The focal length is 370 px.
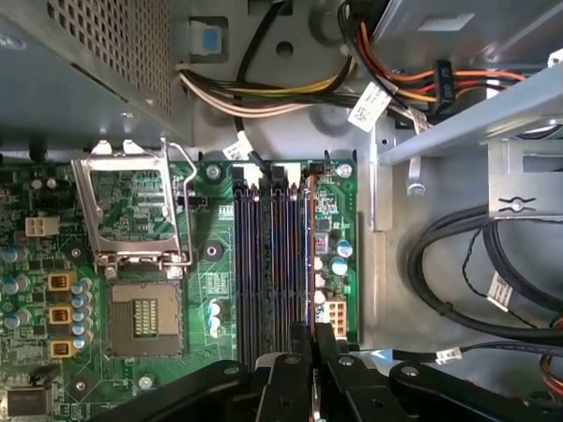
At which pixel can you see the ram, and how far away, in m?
(311, 253), 0.197 m

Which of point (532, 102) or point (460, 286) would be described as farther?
point (460, 286)

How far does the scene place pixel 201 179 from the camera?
0.205 metres

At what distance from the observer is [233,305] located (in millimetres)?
206

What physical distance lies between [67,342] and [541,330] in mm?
254

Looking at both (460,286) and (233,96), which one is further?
(460,286)

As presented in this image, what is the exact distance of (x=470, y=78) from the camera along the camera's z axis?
18.9 centimetres

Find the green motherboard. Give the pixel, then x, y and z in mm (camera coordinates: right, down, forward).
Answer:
[211,272], at (-39, 34, 206)

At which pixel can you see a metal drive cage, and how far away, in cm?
(510, 113), 8.9 cm

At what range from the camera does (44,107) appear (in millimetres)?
126

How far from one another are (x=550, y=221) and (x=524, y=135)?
0.135 feet

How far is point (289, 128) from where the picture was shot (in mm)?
215

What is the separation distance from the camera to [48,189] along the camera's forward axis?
7.97 inches

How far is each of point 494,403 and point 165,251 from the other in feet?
0.533

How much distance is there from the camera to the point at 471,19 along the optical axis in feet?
0.476

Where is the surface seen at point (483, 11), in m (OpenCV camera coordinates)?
(0.077, -0.076, 0.140)

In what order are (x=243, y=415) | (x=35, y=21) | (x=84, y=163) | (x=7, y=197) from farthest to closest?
(x=7, y=197)
(x=84, y=163)
(x=243, y=415)
(x=35, y=21)

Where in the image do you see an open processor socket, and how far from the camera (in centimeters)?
[145,313], 20.5 centimeters

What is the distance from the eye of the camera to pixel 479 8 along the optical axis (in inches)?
5.40

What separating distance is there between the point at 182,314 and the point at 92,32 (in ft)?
0.486

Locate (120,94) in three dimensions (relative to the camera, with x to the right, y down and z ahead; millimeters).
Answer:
(-51, -37, 118)
